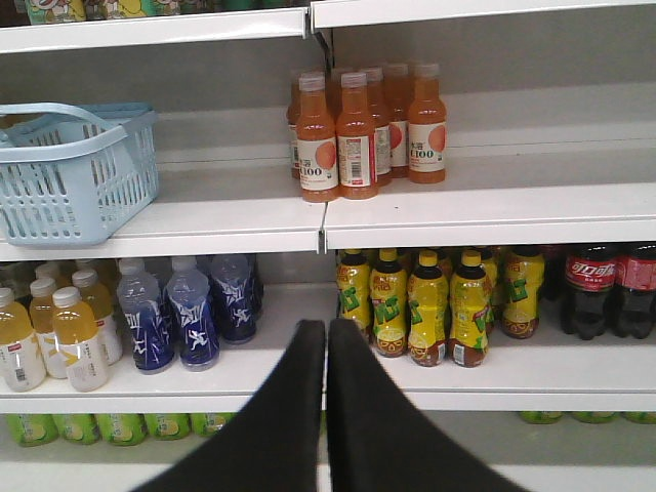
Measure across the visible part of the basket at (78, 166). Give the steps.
True size ≈ 19.3 cm
Edge pixels: (78, 107), (78, 245)
Size in the image = 245 − 107 = 138 px
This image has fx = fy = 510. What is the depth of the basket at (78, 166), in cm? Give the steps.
Depth = focal length × true size / size in the image = 510 × 19.3 / 138 = 71.3 cm
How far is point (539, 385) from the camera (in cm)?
82.6
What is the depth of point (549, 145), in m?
0.991
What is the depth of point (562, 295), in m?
0.949
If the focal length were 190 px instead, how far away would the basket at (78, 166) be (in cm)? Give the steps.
Depth = focal length × true size / size in the image = 190 × 19.3 / 138 = 26.6 cm
